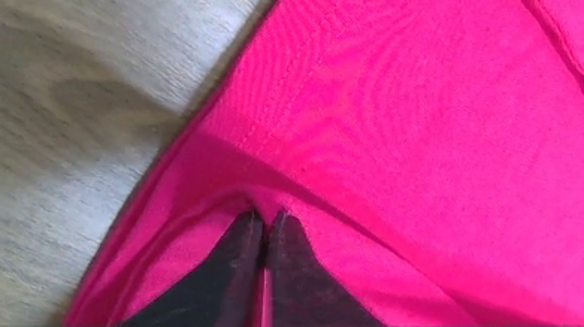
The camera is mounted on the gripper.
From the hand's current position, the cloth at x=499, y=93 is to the right.
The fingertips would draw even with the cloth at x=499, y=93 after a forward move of 6.6 cm.
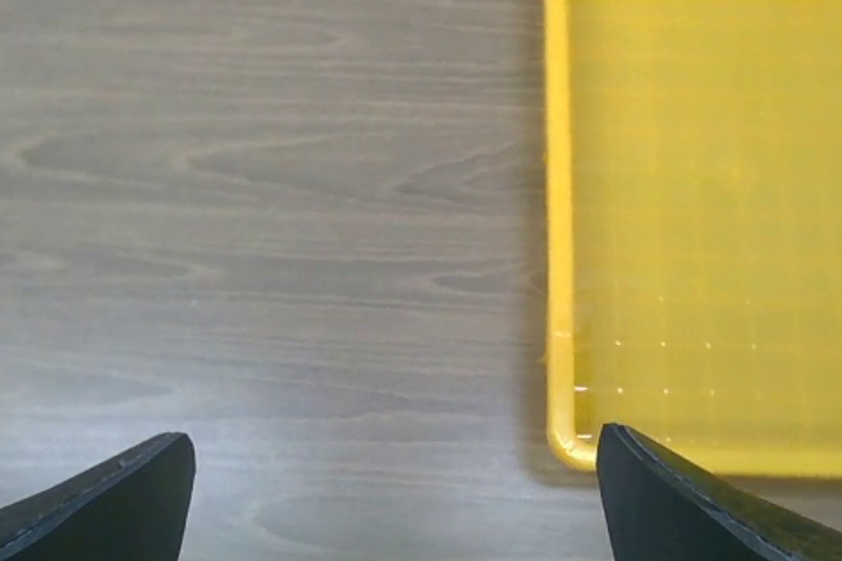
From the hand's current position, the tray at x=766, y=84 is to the right.
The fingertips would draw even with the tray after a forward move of 33.3 cm.
